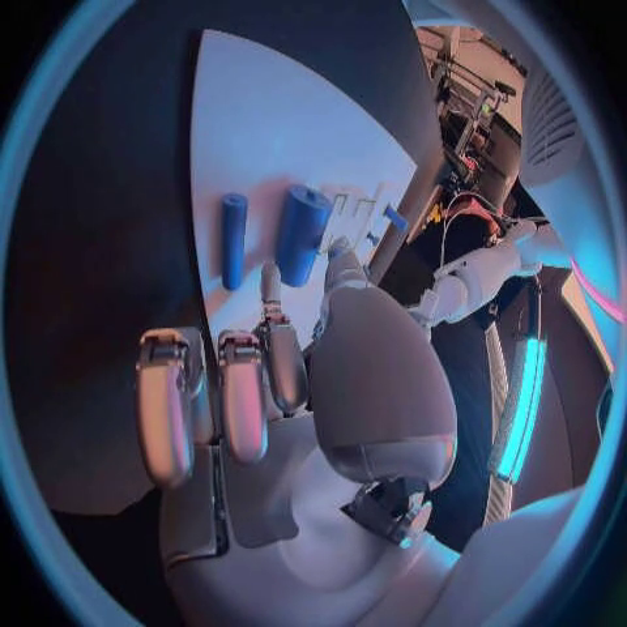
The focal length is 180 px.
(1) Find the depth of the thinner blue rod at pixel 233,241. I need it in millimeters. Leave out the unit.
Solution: 92
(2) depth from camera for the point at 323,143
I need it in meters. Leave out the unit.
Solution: 0.108
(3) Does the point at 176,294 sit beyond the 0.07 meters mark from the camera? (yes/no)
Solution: yes
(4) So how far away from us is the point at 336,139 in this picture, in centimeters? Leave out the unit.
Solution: 11.3
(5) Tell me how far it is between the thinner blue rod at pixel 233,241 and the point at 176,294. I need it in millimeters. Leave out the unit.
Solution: 53
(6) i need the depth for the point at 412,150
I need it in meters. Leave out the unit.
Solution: 0.215
